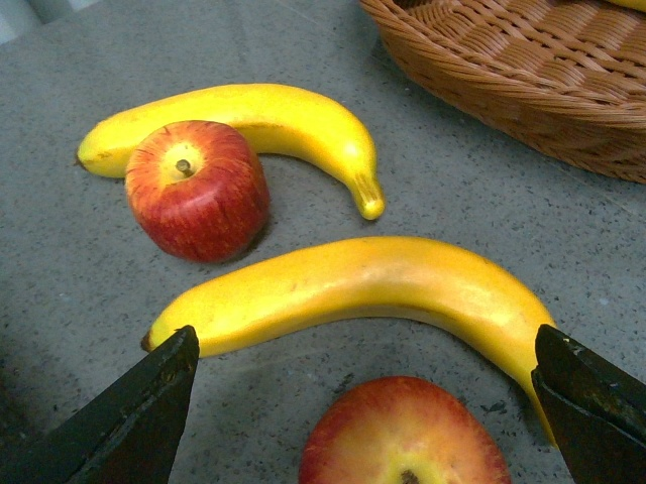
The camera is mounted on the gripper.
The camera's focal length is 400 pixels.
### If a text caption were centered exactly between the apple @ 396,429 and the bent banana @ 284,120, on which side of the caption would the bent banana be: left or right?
Left

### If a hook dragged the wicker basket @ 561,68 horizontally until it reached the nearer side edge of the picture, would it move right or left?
Right

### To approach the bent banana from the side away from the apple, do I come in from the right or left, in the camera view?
Left

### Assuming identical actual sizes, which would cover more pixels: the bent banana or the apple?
The apple

